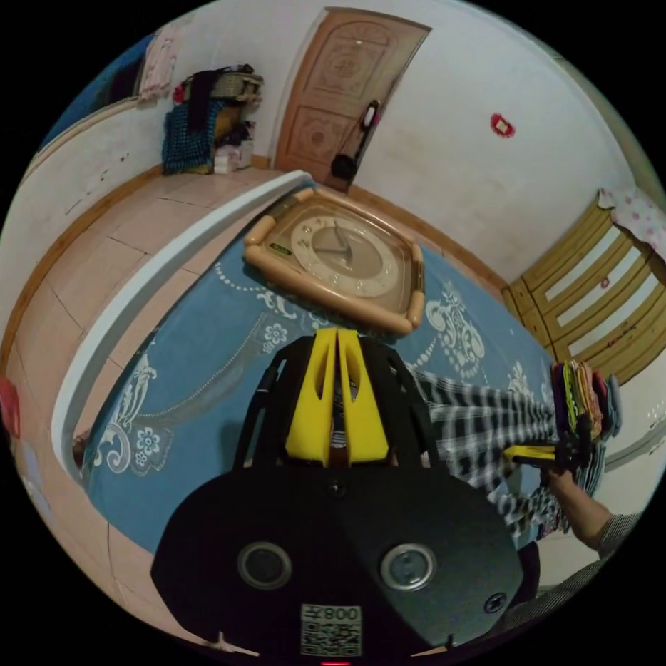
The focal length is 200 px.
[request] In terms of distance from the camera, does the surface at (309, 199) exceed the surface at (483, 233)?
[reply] no
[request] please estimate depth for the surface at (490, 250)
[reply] 2.243 m
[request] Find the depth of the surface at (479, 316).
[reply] 0.683 m
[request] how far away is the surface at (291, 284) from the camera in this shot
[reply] 0.397 m
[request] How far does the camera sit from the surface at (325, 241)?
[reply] 0.523 m
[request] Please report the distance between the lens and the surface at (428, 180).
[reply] 1.887 m
